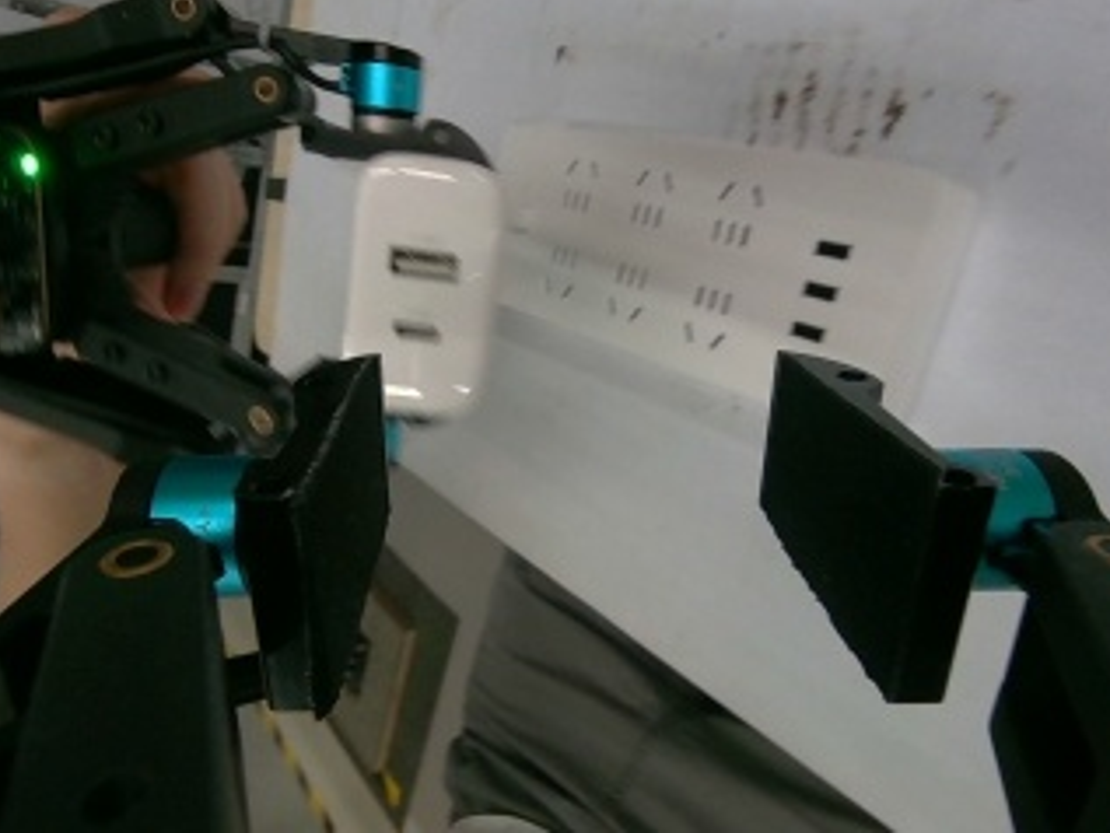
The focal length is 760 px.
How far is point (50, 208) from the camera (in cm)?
16.3
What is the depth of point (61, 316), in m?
0.171
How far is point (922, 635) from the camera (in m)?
0.076
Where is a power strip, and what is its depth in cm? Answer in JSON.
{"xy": [740, 257], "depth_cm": 28.1}
